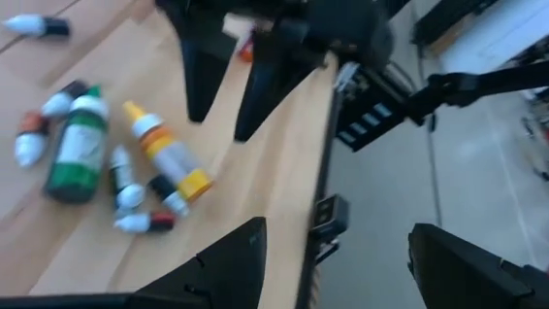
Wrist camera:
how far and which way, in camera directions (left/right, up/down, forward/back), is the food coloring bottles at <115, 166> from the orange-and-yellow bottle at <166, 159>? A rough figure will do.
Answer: Left 38 mm; down 7 mm; back 21 mm
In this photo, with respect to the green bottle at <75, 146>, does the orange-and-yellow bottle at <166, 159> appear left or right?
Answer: Right
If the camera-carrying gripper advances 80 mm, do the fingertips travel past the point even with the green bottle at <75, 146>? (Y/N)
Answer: N
